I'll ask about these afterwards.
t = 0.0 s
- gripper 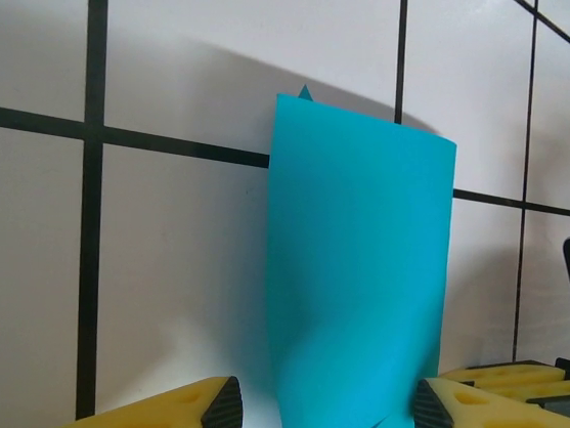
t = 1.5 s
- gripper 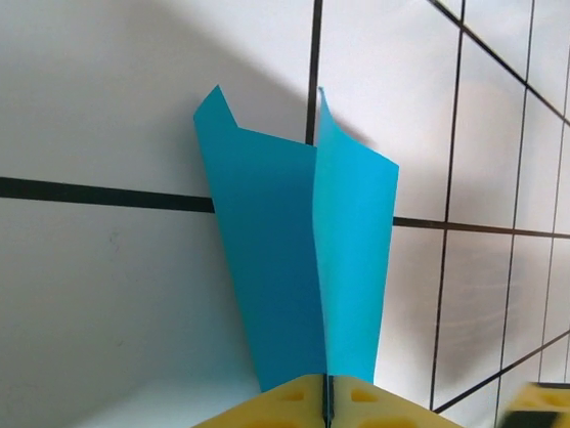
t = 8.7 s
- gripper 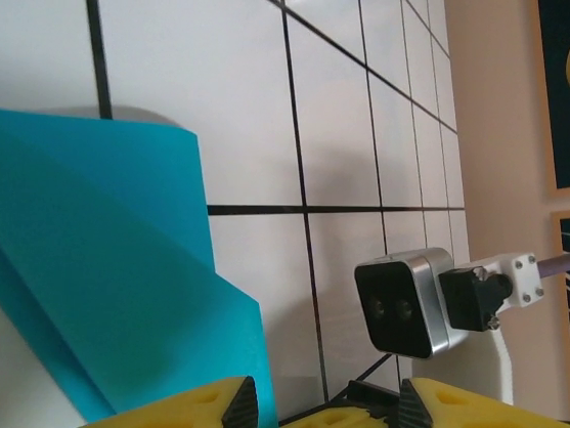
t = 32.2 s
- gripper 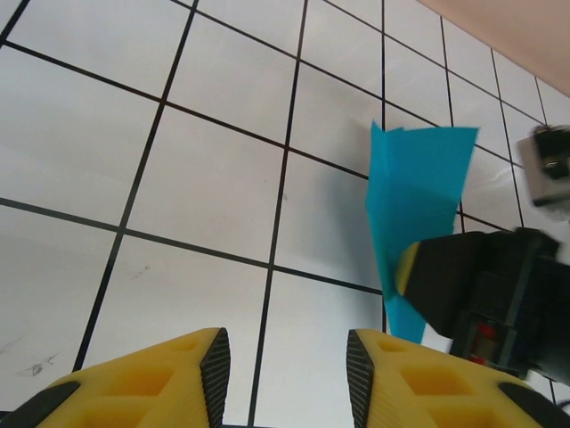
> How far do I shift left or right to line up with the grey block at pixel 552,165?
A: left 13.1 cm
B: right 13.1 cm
B
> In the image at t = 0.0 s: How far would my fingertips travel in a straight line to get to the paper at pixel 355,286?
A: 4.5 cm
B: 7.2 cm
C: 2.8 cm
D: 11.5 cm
A
